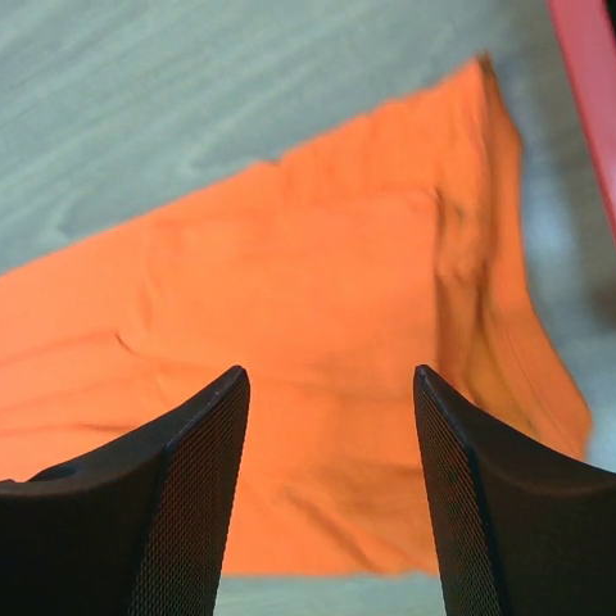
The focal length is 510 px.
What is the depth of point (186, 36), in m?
0.28
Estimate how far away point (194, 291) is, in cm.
27.6
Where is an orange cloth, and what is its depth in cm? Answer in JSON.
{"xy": [291, 270], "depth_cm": 25.3}
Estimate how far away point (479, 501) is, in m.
0.07
